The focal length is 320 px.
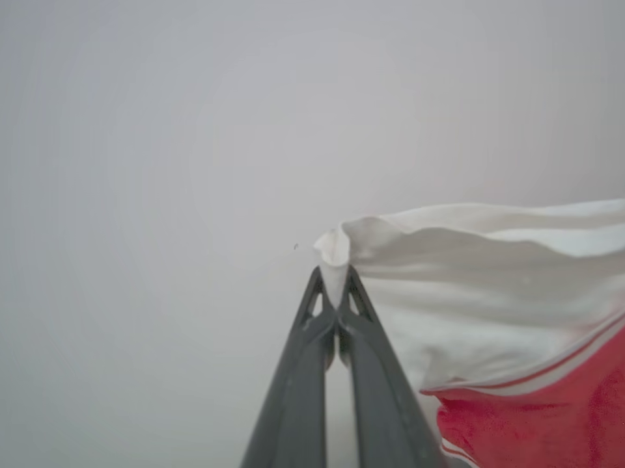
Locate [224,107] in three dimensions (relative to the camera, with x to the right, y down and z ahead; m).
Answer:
(-0.091, -0.132, 0.333)

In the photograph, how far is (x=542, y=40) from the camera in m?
0.322

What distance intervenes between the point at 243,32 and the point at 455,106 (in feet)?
0.793

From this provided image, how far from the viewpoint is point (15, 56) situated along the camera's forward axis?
319 mm

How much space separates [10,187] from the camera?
34.1 centimetres

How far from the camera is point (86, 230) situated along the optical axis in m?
0.354

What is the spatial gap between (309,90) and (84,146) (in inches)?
9.35

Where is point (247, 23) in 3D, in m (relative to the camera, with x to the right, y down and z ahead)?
(-0.067, -0.216, 0.321)

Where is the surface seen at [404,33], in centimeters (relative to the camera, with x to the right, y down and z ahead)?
(9.8, -21.5, 32.4)

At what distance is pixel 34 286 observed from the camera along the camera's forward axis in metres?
0.361

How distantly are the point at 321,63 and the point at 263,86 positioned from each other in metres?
0.066

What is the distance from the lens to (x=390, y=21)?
32.2 centimetres

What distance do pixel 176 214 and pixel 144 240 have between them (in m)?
0.045

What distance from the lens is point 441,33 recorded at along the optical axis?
325 mm

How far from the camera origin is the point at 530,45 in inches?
12.79

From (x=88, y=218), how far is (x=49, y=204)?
4.0cm

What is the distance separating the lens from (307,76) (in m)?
0.329

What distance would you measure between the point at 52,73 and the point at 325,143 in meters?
0.282
